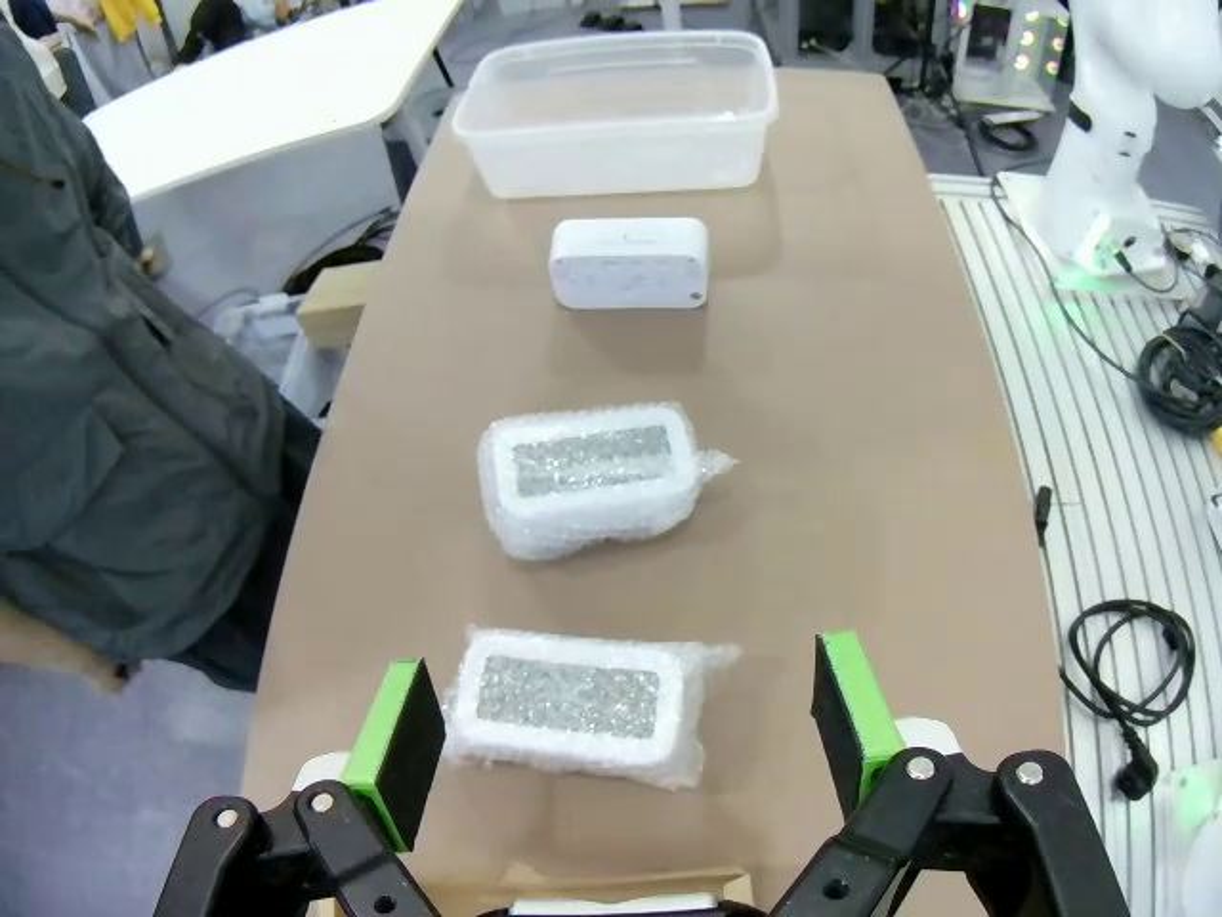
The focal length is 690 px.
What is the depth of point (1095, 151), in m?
0.63
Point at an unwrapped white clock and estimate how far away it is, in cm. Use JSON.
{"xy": [629, 264], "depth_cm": 56.4}
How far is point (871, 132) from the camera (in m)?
0.72
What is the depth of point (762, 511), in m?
0.50
